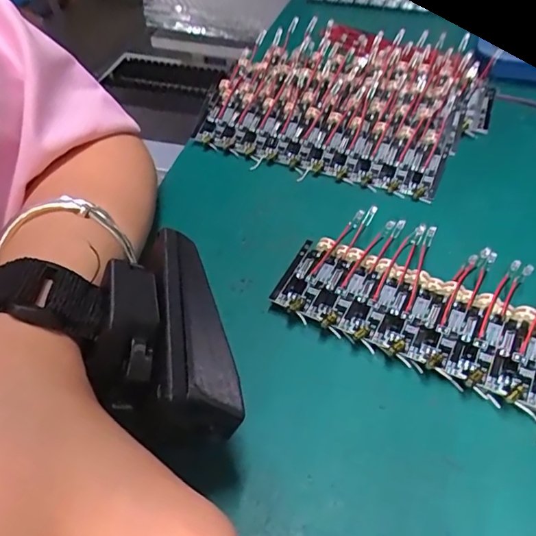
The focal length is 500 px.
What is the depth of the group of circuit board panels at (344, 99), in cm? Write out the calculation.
Opposite edges: (221, 80), (483, 131)
True span: about 18.7 cm
Span in the image = sqrt((483 - 221)^2 + (131 - 80)^2) = 267 px
Distance = focal length * true span / span in the image = 500 * 18.7 / 267 = 35.0 cm
